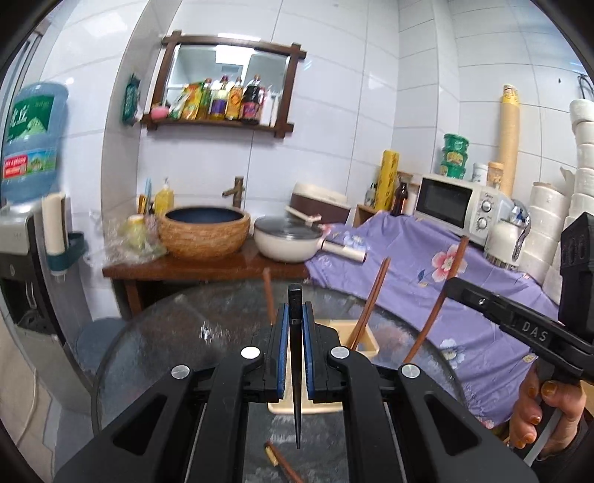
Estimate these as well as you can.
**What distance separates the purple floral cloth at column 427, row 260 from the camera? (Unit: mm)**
864

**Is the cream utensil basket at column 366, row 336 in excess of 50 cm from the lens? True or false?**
False

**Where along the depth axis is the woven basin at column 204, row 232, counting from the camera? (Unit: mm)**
727

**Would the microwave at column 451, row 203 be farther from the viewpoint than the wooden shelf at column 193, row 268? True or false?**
True

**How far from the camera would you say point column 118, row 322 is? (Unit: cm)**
69.9

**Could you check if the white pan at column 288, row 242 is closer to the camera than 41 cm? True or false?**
False

